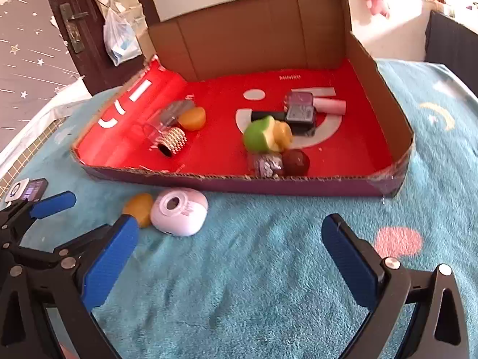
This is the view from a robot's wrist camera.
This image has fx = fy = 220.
Looking through the camera, how would the teal cloth located at (251, 292) have to move, left/right, up/down and forward/back, to end up at the green toy located at (265, 135)? Answer: 1.7 cm right, 11.6 cm up and 6.5 cm forward
Hey, how would you shift the green toy located at (265, 135) so it ends up where the studded gold cylinder located at (171, 140) is? Use the camera's left/right, up/down and forward/back. Answer: 10.1 cm left, 0.2 cm down and 5.2 cm forward
Is the studded gold cylinder under 6 cm across? Write 1 for yes and 0 for no. Answer: 1
With the gripper fingers opening to 3 cm, is the green toy too wide to fit between them? Write 1 for yes and 0 for no. Answer: 1
